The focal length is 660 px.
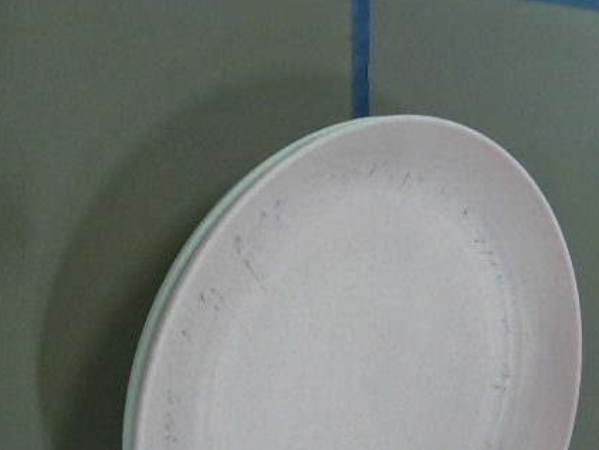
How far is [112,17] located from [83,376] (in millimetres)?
126

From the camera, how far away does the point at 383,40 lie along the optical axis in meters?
0.292

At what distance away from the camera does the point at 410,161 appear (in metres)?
0.274

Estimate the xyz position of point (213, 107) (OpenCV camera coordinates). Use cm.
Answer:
(-3.3, -4.5, 24.8)

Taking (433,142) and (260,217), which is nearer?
(260,217)

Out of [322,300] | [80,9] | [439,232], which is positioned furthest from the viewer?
[439,232]

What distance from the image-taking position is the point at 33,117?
21.1 cm

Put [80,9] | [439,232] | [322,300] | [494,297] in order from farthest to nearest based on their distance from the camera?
[494,297], [439,232], [322,300], [80,9]

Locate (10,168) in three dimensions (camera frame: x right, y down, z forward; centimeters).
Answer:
(-9.4, -1.8, 20.9)

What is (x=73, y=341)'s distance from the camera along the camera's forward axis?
0.226m

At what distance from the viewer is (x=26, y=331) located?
0.217 m

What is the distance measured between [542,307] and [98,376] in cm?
21.0

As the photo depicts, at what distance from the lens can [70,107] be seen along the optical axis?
217 millimetres

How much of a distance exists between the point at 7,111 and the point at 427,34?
191mm

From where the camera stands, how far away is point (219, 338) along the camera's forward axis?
245 mm

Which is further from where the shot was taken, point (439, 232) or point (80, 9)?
point (439, 232)

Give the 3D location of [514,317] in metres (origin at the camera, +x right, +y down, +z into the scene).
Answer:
(0.102, 0.044, 0.326)

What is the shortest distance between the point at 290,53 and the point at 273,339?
4.50 inches

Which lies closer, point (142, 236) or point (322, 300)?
point (142, 236)

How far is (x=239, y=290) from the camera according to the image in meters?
0.246

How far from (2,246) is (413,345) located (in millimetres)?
178

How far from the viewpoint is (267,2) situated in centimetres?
25.6
